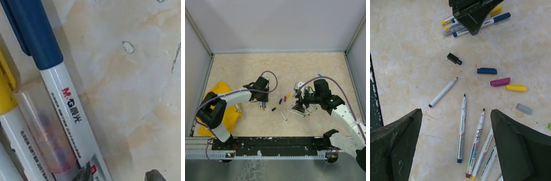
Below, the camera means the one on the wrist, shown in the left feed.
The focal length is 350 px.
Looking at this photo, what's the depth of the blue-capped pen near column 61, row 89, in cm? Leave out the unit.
13.7

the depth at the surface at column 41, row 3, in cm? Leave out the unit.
13.2

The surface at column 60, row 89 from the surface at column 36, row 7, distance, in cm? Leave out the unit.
3.1

